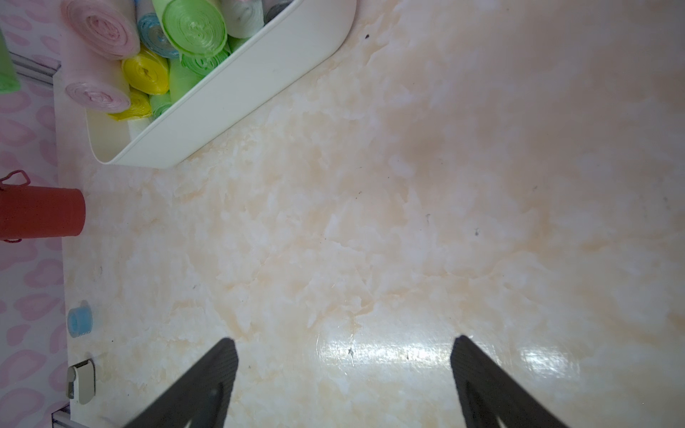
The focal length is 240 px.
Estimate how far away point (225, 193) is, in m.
0.31
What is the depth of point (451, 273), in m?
0.20
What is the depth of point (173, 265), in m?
0.36
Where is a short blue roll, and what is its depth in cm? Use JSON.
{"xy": [78, 323], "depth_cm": 45.6}
